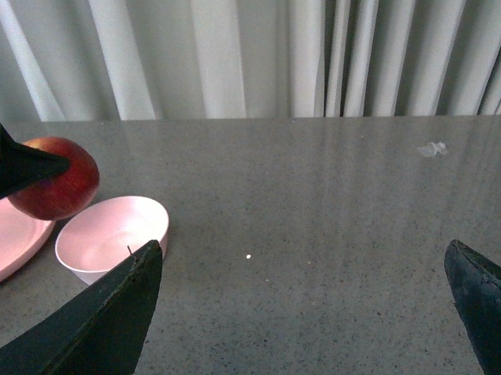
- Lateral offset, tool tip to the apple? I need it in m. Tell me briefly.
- 0.166 m left or so.
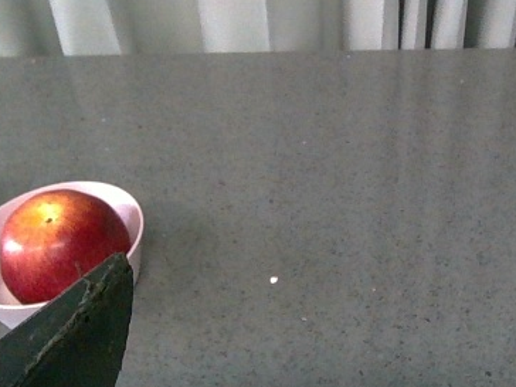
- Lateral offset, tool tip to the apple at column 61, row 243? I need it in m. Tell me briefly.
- 0.164 m left or so.
